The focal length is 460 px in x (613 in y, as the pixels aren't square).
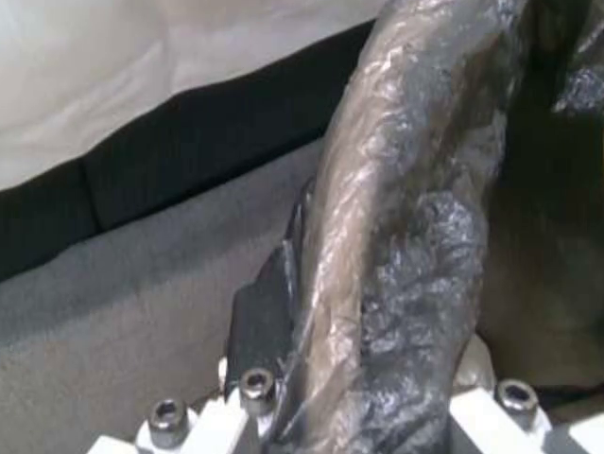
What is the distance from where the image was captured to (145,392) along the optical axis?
1.175 ft

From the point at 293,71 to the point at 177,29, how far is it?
12.8cm

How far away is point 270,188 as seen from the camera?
1.158ft

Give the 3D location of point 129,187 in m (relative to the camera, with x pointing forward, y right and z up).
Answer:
(0.292, -0.112, 0.019)

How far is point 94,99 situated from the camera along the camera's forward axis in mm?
191

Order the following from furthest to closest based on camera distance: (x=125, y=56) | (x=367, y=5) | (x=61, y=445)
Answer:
1. (x=61, y=445)
2. (x=367, y=5)
3. (x=125, y=56)

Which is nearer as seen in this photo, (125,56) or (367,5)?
(125,56)

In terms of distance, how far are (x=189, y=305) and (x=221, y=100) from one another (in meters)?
0.11

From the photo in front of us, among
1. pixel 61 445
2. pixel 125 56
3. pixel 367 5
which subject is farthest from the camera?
pixel 61 445

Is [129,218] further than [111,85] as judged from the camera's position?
Yes

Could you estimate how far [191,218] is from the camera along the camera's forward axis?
1.067 ft

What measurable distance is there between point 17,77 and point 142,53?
5.1 cm

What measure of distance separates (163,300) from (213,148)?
85mm

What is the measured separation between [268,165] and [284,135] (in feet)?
0.07

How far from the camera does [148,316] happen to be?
312 millimetres

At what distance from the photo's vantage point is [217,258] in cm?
32.4

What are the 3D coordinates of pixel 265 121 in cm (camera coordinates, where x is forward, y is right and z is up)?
(32.9, -2.6, 5.5)

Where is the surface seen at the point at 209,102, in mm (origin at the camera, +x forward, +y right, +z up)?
(289, -58, 58)

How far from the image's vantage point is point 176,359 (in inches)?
13.92

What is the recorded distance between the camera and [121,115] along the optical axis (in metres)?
0.21

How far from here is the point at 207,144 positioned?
12.18 inches

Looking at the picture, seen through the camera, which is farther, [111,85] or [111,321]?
[111,321]

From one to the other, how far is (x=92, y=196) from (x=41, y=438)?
0.16 meters
